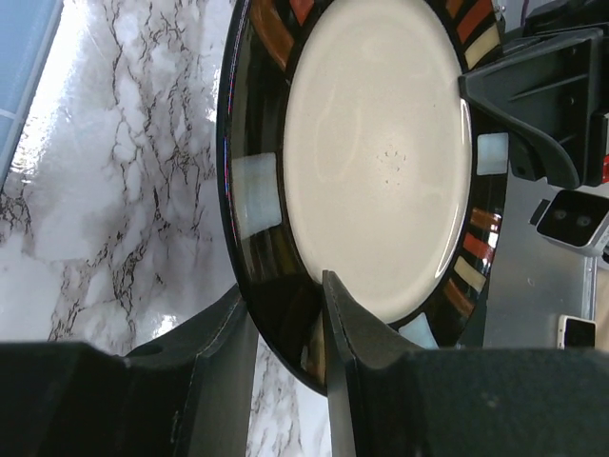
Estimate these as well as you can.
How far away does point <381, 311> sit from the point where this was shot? approximately 18.4 centimeters
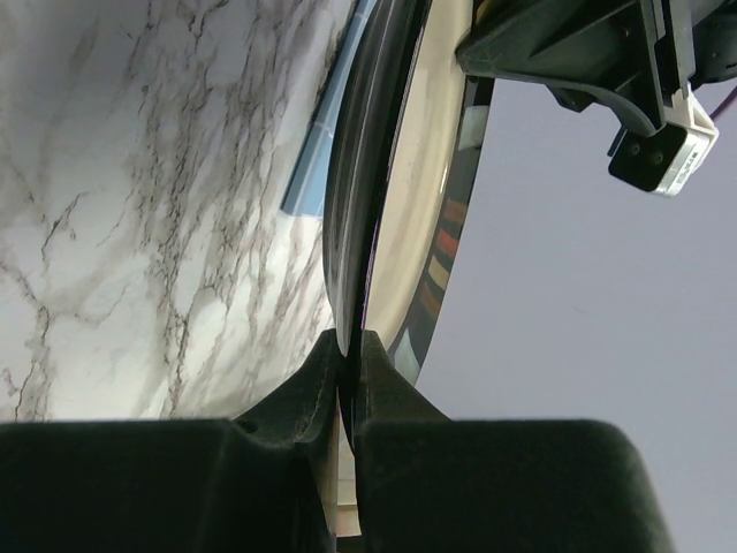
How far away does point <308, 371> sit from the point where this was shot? approximately 10.5 centimeters
